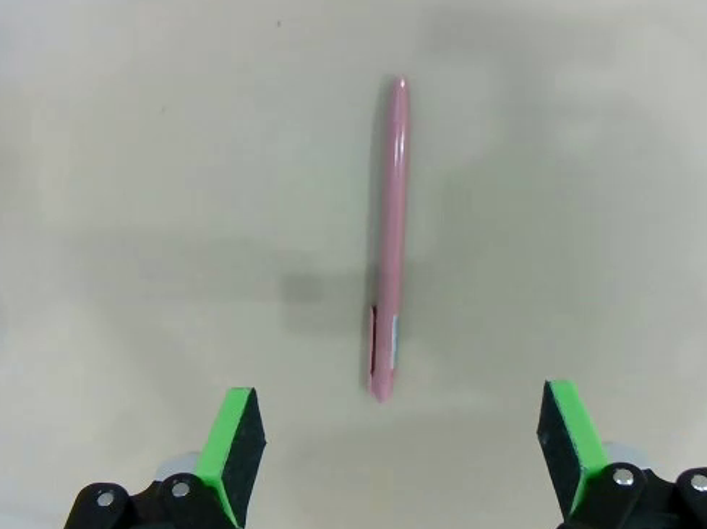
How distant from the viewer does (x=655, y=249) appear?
211 millimetres

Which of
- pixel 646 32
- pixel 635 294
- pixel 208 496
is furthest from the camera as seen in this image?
pixel 635 294

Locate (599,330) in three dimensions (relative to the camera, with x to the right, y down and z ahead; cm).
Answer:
(11.4, 3.1, 22.5)

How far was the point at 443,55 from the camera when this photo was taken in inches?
7.62

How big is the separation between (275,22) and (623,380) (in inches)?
9.06

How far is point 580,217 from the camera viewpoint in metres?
0.209

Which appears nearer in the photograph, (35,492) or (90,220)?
(90,220)

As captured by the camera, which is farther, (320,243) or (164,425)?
(164,425)

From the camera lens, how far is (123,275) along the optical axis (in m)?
0.231

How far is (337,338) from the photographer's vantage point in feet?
0.766

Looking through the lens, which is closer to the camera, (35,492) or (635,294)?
(635,294)

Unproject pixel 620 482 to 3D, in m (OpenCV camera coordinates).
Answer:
(0.053, 0.044, 0.090)

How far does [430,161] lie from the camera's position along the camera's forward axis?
207 millimetres

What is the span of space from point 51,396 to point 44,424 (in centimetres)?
2.5

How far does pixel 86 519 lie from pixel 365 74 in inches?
6.99

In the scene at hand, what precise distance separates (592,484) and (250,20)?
0.197 metres

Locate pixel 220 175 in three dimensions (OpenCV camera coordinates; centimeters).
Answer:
(-5.6, -3.7, 21.4)

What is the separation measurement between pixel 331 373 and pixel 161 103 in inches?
5.59

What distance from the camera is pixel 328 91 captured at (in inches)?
7.91

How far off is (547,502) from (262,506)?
0.520ft

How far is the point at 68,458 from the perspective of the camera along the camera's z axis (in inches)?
10.70

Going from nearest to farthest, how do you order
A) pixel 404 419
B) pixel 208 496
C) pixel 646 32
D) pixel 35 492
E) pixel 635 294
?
pixel 208 496 → pixel 646 32 → pixel 635 294 → pixel 404 419 → pixel 35 492

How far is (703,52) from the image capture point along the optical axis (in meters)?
0.182
